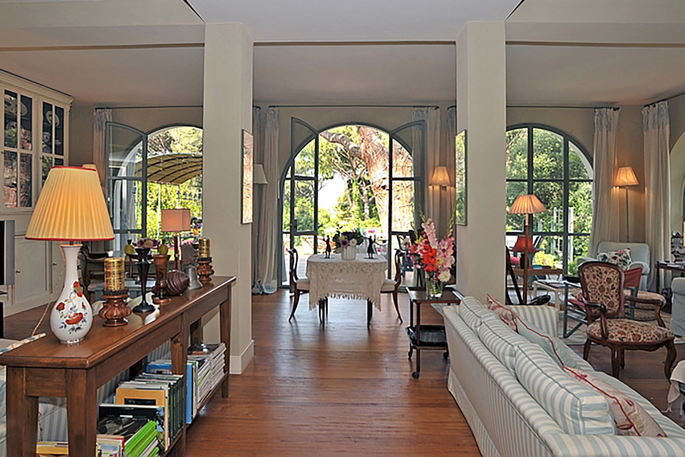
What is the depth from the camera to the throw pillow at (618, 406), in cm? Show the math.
Edge pixels: (563, 366), (666, 436)
Real size across the view ≈ 46.8 cm
Apparent size = √((666 − 563)² + (436 − 366)²) = 125 px
Focal length ≈ 520 px
Distance from the camera = focal length × real size ÷ apparent size = 520 × 46.8 ÷ 125 = 194.7 cm
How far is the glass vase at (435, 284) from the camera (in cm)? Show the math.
Edge pixels: (433, 275), (433, 297)
Real size across the view ≈ 19.2 cm
Apparent size = 297 − 275 = 22 px
Distance from the camera = focal length × real size ÷ apparent size = 520 × 19.2 ÷ 22 = 453.8 cm
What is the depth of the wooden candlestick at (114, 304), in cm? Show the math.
Edge pixels: (115, 290), (115, 327)
Real size across the view ≈ 16.6 cm
Apparent size = 327 − 290 = 37 px
Distance from the camera = focal length × real size ÷ apparent size = 520 × 16.6 ÷ 37 = 233.3 cm
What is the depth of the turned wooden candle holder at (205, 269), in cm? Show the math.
Edge pixels: (200, 257), (204, 284)
Real size across the view ≈ 20.0 cm
Apparent size = √((204 − 200)² + (284 − 257)²) = 27 px
Distance from the camera = focal length × real size ÷ apparent size = 520 × 20.0 ÷ 27 = 385.2 cm
